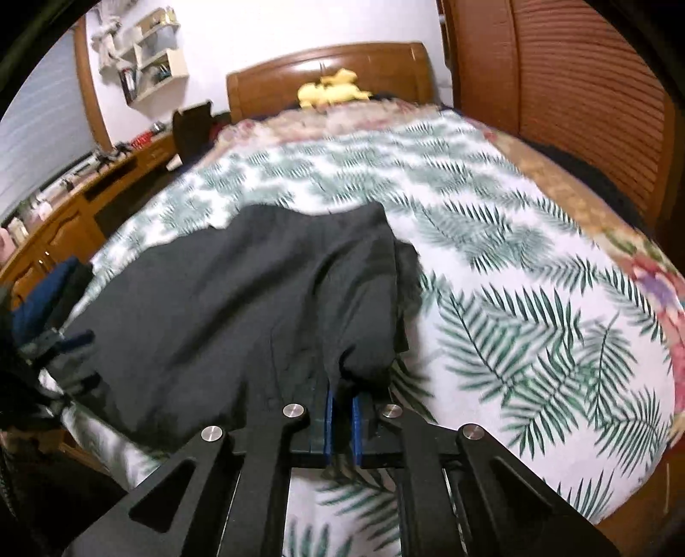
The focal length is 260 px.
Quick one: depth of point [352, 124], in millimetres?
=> 1076
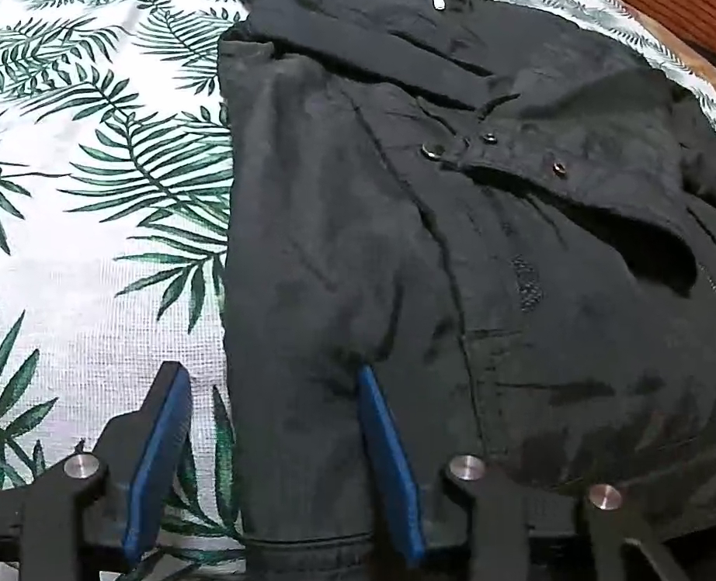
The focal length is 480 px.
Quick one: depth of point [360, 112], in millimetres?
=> 236
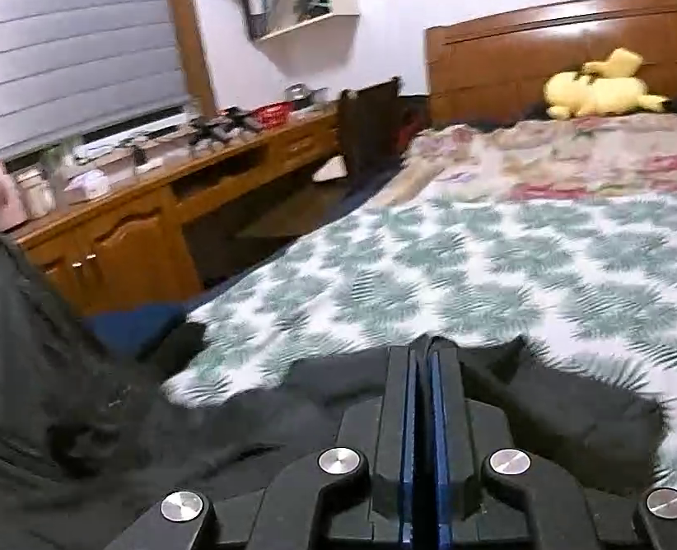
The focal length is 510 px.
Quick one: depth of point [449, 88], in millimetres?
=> 1920
